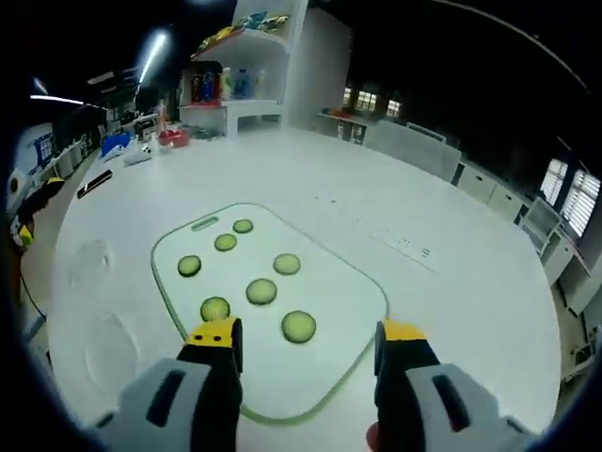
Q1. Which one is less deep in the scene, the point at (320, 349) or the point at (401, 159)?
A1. the point at (320, 349)

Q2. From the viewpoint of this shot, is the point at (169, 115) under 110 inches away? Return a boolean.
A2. false

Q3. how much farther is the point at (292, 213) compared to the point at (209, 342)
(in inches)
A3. 10.3 inches

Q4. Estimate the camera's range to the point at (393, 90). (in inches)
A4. 114.0 inches

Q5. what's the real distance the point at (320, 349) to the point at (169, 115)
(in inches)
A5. 287.7 inches

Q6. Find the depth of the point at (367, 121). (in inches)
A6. 99.5 inches

